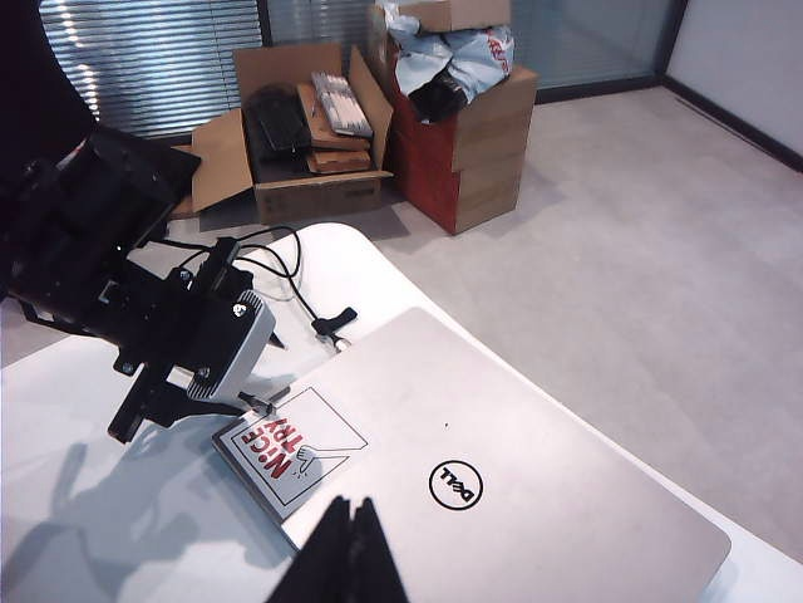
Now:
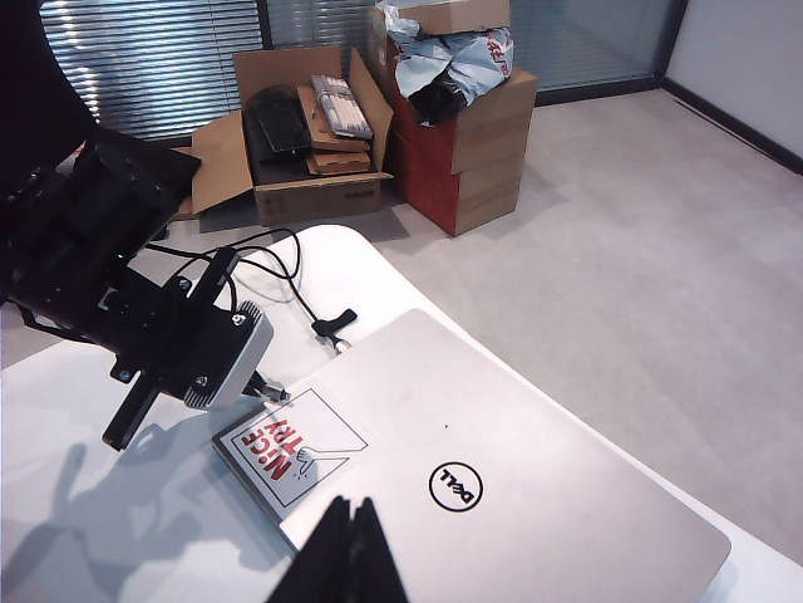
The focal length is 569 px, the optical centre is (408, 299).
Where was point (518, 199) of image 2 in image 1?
[519, 197]
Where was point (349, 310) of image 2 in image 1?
[349, 309]
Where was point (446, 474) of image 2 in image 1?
[446, 472]
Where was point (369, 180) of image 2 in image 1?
[369, 178]
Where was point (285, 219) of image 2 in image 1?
[285, 217]
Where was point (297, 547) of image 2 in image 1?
[298, 546]
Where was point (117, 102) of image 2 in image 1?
[117, 100]
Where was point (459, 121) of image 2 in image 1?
[460, 119]
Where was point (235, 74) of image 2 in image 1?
[235, 72]
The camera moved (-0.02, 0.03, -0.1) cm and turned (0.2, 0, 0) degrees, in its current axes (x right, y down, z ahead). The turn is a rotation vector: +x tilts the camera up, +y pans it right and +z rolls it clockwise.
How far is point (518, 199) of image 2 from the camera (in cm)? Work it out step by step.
In image 1: (519, 197)
Lens distortion: small
Corrected for the turn = (519, 197) rotated by (-0.2, 0, 0) degrees = (519, 199)
Shift in x = 519 - 518 = 1 px, too small to triangulate
Depth: about 203.1 cm
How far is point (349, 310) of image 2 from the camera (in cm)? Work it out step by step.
In image 1: (349, 309)
Lens distortion: small
Corrected for the turn = (349, 309) rotated by (-0.2, 0, 0) degrees = (349, 311)
Shift in y = 311 - 310 = 1 px, too small to triangulate
Depth: about 58.2 cm
